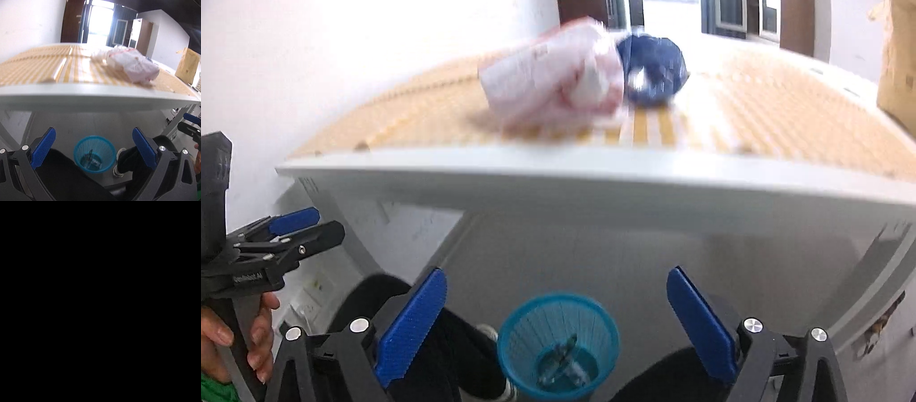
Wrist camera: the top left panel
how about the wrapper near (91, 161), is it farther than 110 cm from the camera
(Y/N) N.
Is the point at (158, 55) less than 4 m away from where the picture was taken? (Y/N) Y.
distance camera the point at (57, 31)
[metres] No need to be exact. 1.45 m.
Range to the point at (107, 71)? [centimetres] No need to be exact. 28 cm.
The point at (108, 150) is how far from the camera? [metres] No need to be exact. 0.61 m.
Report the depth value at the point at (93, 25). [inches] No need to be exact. 110 in.
